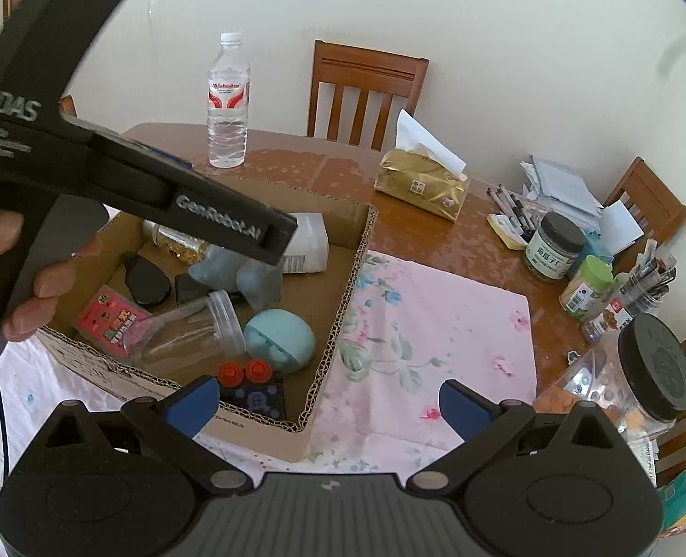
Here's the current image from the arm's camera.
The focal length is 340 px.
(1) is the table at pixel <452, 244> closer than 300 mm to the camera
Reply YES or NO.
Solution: NO
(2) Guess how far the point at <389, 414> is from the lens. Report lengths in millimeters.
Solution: 263
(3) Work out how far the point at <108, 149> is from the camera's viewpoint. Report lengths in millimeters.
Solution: 79
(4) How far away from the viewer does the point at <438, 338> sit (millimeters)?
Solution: 326
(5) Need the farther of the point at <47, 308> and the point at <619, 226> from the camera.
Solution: point at <619, 226>
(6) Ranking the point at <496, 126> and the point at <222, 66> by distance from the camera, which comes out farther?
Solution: point at <496, 126>
